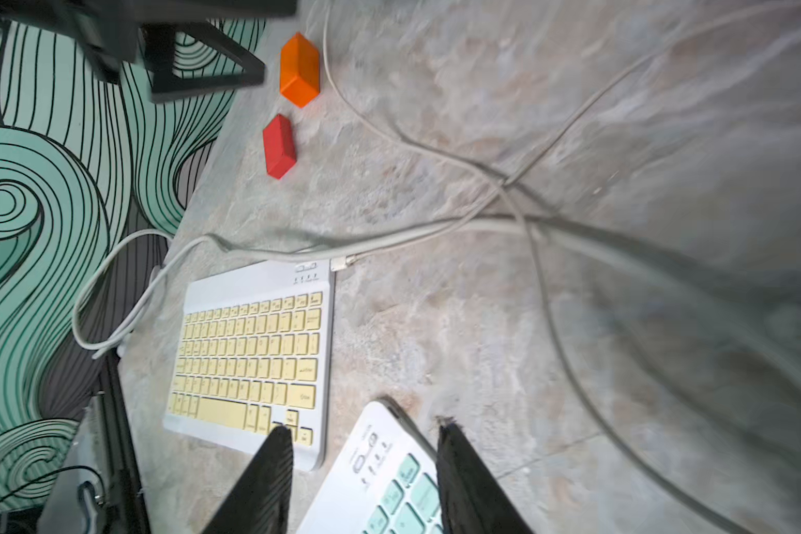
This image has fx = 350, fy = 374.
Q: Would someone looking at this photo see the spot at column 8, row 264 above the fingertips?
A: yes
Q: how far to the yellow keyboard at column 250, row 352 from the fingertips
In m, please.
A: 0.224 meters
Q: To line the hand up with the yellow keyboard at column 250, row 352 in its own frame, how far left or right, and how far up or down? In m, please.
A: left 0.094 meters; down 0.120 meters
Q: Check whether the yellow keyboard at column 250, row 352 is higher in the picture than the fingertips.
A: yes
